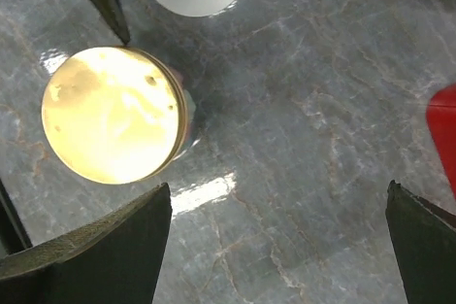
Not the length, the width: how wide is the round gold lid?
Options: 0.081 metres | 0.041 metres
0.081 metres

What's the z-distance of the round gold lid from the camera?
Options: 0.133 metres | 0.219 metres
0.219 metres

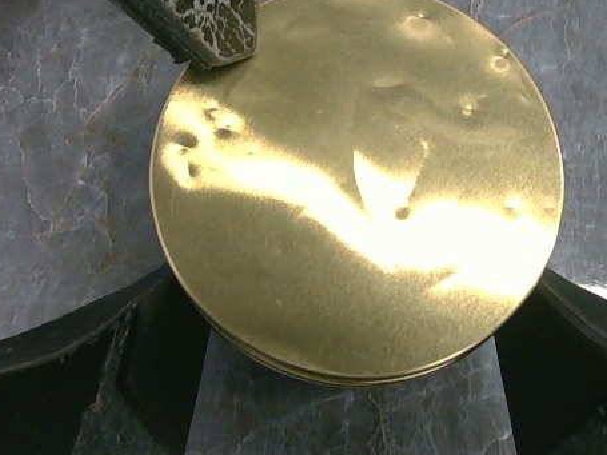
What's the z-distance of the round gold lid from the camera?
Options: 0.158 metres | 0.100 metres
0.100 metres

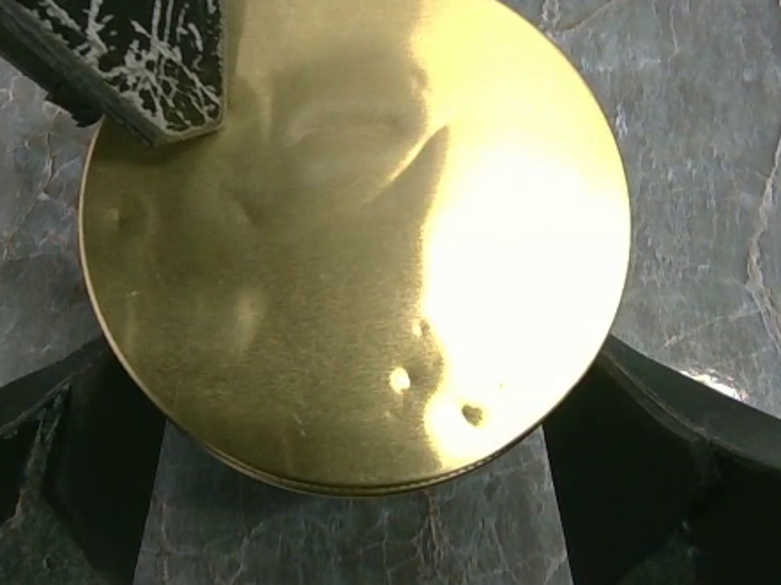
What's the z-distance of the round gold lid from the camera?
Options: 0.467 metres | 0.098 metres | 0.277 metres | 0.164 metres
0.098 metres

